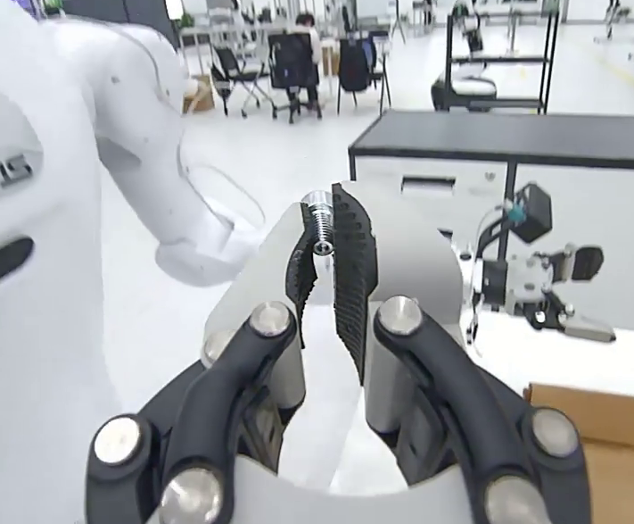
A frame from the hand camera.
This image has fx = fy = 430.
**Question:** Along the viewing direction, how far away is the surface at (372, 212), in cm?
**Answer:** 10.7 cm

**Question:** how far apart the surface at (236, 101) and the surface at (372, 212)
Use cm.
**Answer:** 534.7 cm

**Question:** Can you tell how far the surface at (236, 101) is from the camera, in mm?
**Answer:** 5005 mm

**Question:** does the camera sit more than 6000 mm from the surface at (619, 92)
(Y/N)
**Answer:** N

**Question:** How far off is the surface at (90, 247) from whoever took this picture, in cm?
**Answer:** 32.7 cm

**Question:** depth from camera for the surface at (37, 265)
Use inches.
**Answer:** 11.0 in

